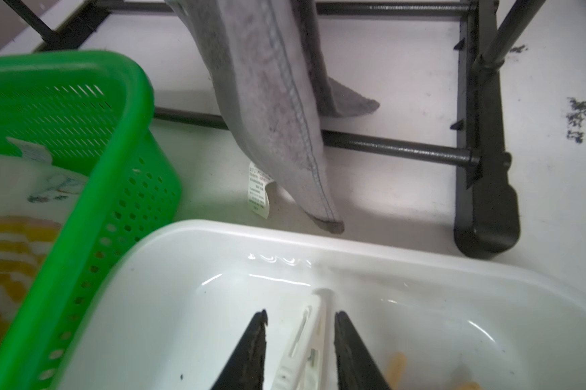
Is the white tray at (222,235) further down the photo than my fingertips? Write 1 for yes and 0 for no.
0

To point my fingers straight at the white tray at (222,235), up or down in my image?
up

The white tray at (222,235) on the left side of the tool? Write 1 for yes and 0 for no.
1

